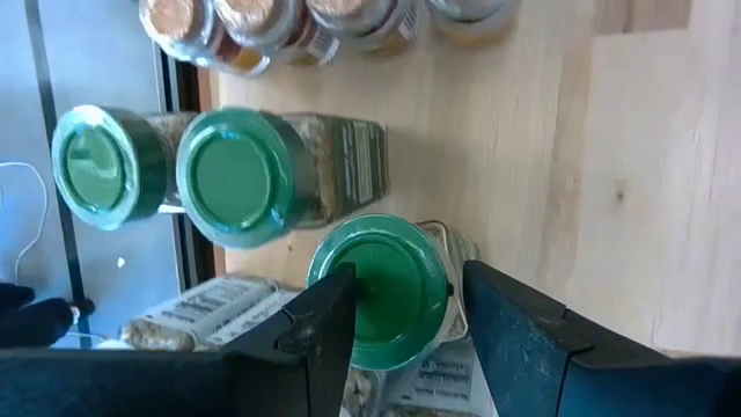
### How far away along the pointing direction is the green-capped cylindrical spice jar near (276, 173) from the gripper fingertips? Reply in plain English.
The forward distance from the fingertips along the gripper's axis to the green-capped cylindrical spice jar near (276, 173) is 11 millimetres.

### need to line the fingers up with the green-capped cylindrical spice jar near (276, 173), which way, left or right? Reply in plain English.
Compared with the jaws, the green-capped cylindrical spice jar near (276, 173) is off to the left.

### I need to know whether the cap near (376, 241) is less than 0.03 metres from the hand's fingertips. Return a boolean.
True

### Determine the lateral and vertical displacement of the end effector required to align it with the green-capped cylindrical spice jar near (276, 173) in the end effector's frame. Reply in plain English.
To line the gripper up with the green-capped cylindrical spice jar near (276, 173) in its own frame, it should move 39 millimetres left and 28 millimetres up.

